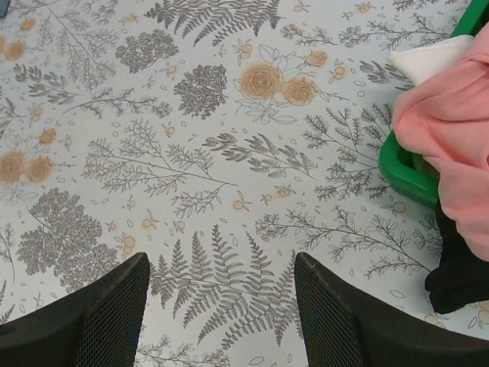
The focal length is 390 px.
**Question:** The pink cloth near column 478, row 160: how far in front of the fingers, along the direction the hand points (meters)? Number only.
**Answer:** 0.08

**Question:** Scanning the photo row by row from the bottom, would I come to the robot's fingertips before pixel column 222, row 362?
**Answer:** no

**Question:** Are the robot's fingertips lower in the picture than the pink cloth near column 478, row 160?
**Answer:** yes

